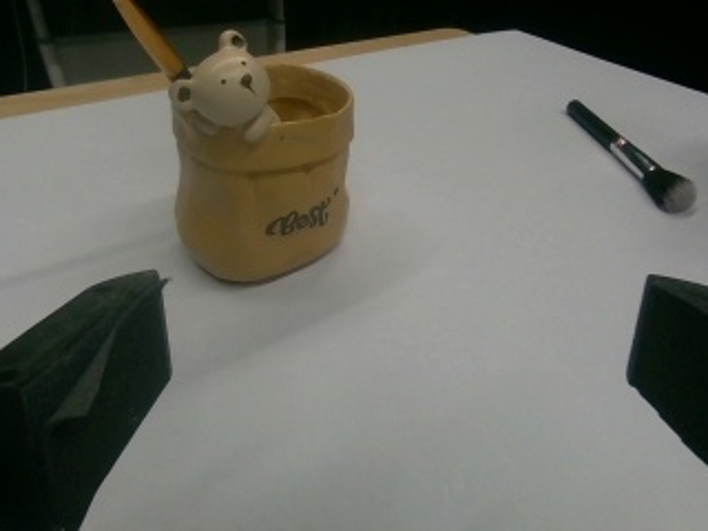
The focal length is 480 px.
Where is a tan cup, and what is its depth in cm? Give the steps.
Pixel: (262, 198)
Edges: (180, 172), (344, 172)
Size in the image = 344 − 180 = 164 px
Actual size ≈ 7.1 cm
Distance from the camera = focal length × actual size / size in the image = 480 × 7.1 / 164 = 20.8 cm
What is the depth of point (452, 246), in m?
0.259
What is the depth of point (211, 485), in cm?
15.3
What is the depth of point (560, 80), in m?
0.478
